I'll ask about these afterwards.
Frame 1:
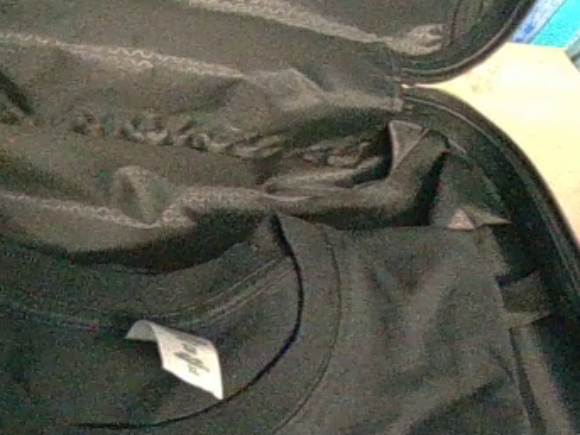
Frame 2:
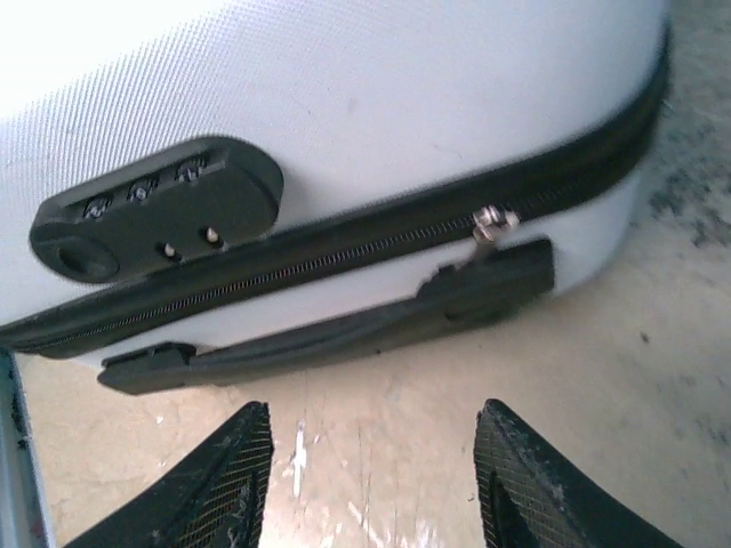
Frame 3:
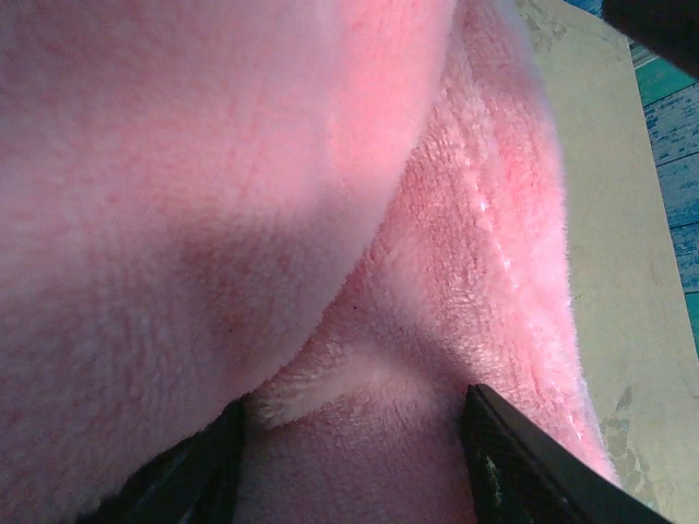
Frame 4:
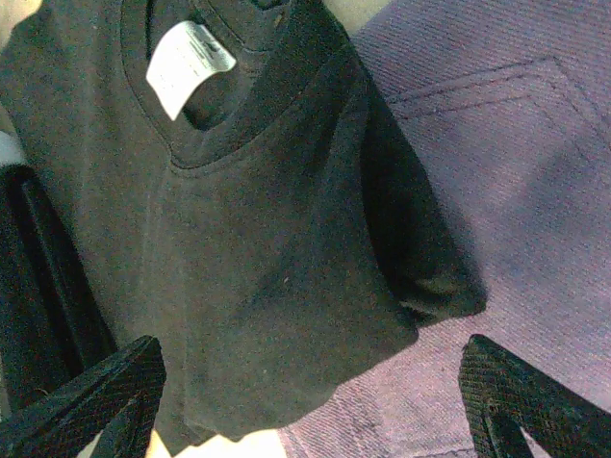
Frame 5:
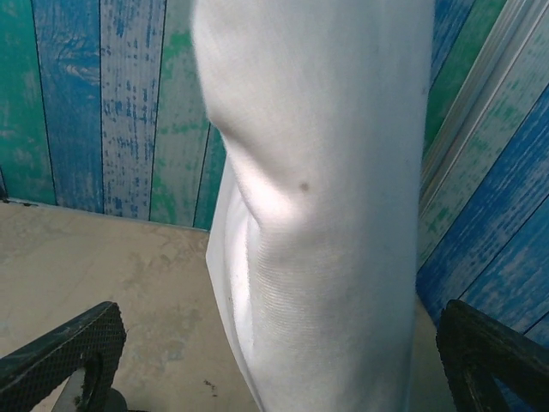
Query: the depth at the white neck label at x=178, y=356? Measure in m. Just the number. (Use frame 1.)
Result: 0.237
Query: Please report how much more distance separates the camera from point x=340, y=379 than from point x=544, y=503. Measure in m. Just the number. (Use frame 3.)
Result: 0.036
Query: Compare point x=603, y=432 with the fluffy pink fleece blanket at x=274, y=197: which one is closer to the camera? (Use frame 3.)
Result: fluffy pink fleece blanket at x=274, y=197
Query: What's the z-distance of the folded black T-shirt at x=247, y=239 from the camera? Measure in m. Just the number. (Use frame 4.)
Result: 0.144
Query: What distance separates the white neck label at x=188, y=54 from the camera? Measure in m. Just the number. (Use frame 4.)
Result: 0.181
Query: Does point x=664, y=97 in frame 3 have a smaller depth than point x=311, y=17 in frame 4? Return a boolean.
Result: false
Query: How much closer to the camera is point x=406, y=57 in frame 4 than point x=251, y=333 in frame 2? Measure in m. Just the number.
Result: 0.081
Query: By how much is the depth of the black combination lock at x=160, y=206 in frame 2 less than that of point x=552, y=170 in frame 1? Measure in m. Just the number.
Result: 0.467
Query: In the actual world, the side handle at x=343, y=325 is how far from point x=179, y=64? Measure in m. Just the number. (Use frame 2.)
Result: 0.125
